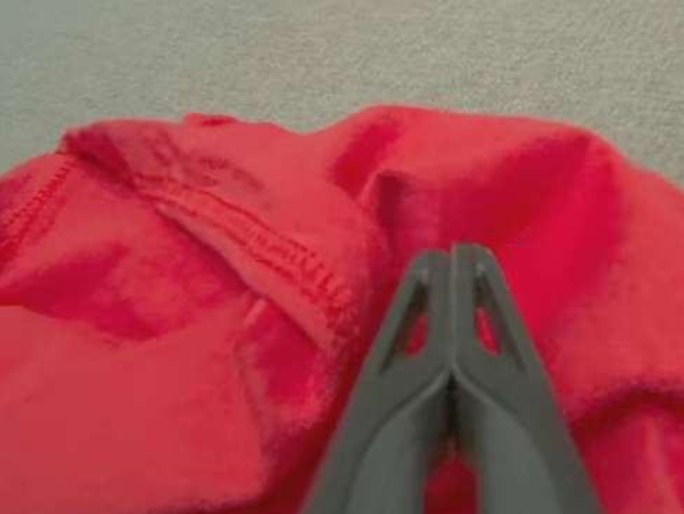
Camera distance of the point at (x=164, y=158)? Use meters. 0.17 m.
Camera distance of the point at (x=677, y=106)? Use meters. 0.21 m.
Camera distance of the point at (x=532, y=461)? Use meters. 0.07 m.
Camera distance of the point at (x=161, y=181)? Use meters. 0.16 m.
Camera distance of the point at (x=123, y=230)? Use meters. 0.17 m.
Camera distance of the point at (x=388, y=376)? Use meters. 0.08 m.
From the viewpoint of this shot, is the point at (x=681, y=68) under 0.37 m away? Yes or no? yes
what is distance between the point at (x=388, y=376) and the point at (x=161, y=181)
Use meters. About 0.10 m apart.
